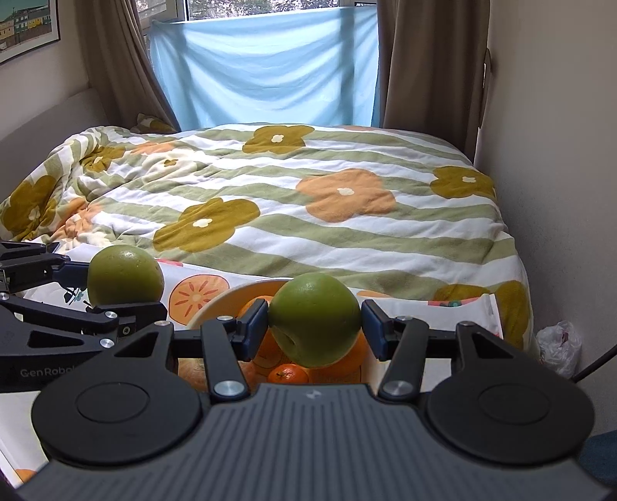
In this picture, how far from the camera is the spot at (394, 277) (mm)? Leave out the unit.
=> 571
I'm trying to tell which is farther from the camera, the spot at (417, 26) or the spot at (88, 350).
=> spot at (417, 26)
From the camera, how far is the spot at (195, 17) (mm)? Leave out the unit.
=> 1150
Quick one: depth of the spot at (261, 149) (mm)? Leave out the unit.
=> 1077
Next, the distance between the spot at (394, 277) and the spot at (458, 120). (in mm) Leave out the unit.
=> 1030
